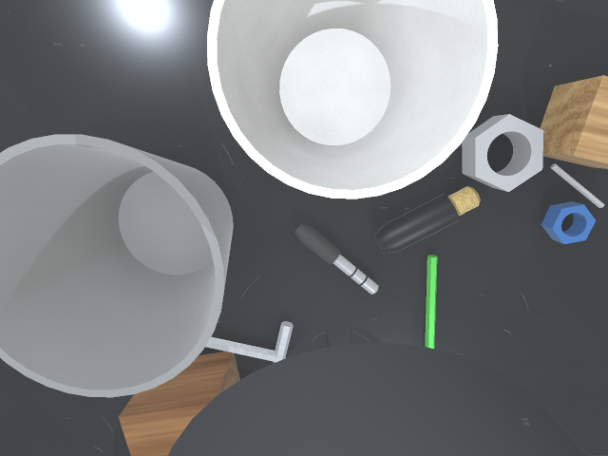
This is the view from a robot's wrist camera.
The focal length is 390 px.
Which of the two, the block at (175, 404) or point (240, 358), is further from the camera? point (240, 358)
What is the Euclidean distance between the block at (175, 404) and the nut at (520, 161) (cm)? 20.8 cm
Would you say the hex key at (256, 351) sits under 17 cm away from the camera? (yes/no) no
